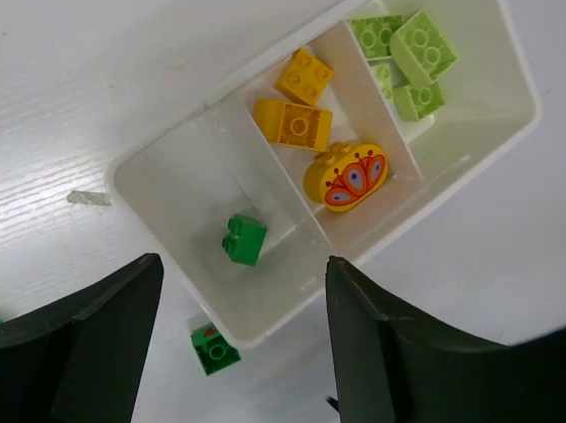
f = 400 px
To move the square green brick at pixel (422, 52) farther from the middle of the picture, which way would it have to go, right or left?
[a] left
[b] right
[b]
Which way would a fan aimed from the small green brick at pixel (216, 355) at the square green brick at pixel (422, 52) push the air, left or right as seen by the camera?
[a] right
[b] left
[a]
